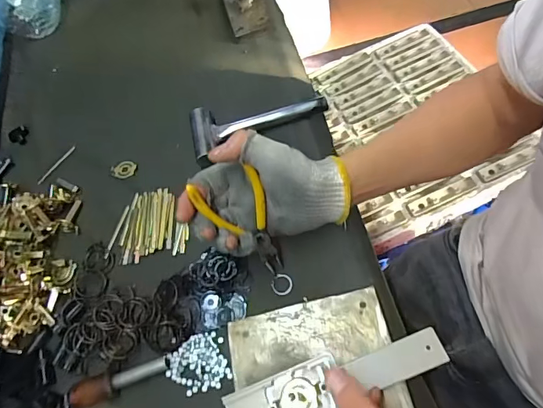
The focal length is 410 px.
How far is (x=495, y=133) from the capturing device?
0.427 m

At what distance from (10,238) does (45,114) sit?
8.38 inches

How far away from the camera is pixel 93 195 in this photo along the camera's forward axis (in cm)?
53.7

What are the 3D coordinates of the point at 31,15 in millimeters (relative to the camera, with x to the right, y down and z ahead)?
(-403, -316, 660)

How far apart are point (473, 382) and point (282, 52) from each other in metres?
0.477

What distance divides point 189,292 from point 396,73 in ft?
2.733

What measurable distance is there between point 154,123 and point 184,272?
0.217 metres

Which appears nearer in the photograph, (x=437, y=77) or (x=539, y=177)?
(x=539, y=177)

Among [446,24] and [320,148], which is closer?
[320,148]

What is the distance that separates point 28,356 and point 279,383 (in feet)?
0.964

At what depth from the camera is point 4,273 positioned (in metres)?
0.471

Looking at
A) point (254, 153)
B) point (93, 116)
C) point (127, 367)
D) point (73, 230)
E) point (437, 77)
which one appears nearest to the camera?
point (254, 153)

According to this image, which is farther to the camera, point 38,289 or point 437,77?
point 437,77

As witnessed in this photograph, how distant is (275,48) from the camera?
0.582 meters

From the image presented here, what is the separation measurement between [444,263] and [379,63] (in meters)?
0.690

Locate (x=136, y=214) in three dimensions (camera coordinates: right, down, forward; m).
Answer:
(-0.168, 0.012, 0.507)

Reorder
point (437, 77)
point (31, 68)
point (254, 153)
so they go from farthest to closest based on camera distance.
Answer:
point (437, 77)
point (31, 68)
point (254, 153)

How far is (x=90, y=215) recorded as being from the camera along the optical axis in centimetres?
52.9

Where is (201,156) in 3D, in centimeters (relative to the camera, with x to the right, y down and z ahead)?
(-8.6, -5.9, 50.1)

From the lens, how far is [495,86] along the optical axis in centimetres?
41.7

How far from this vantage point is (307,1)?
1431 mm

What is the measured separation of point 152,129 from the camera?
0.553m

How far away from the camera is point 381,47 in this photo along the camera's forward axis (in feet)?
3.490
